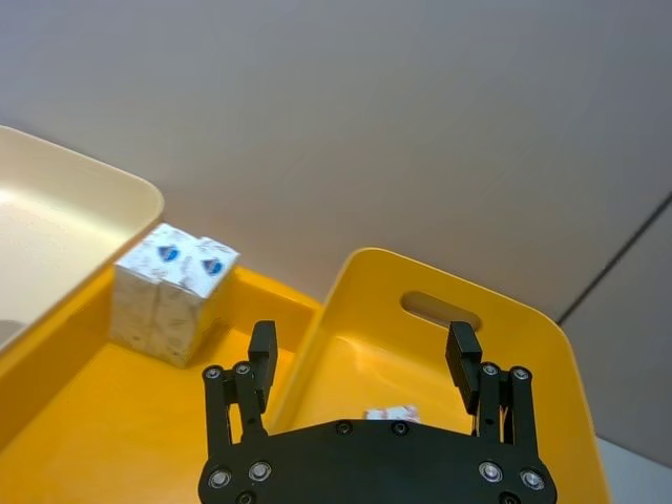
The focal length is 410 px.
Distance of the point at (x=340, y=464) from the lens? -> 4.3 inches
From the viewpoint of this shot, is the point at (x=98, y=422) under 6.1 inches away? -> No
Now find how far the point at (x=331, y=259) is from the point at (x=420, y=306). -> 3.9 inches
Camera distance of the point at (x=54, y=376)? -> 11.8 inches
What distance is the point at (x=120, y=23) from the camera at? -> 13.2 inches
